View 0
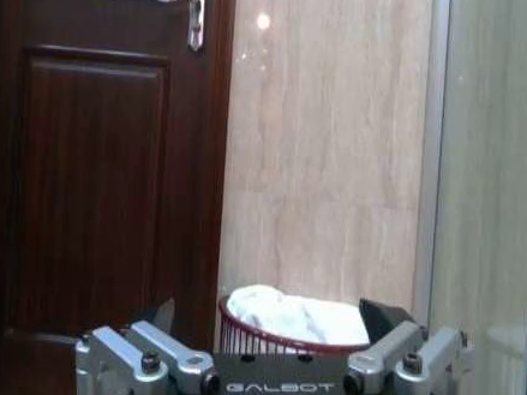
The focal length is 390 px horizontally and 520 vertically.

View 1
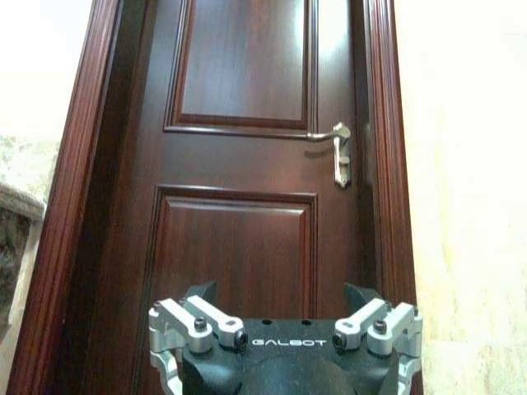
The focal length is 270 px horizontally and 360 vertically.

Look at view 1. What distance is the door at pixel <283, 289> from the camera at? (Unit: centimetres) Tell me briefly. That's 66.9 cm.
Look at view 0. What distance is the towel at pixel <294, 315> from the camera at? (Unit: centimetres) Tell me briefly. Looks like 89.4 cm.
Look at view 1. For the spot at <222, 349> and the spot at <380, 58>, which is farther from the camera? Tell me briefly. The spot at <380, 58> is deeper.
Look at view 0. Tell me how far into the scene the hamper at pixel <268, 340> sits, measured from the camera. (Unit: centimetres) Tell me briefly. About 76.0 cm from the camera.
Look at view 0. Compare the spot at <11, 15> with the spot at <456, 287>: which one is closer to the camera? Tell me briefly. The closer one is the spot at <456, 287>.
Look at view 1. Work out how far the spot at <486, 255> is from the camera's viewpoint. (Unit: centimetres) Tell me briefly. Its depth is about 59.3 cm.
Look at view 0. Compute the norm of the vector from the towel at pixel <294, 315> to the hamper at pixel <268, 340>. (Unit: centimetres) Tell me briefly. Close to 14.8 cm.
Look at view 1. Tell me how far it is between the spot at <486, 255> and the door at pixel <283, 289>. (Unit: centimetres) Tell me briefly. About 46.8 cm.
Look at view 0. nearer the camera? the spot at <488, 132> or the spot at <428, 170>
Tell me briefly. The spot at <488, 132> is in front.
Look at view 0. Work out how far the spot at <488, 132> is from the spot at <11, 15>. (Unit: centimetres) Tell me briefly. Roughly 125.0 cm in a straight line.
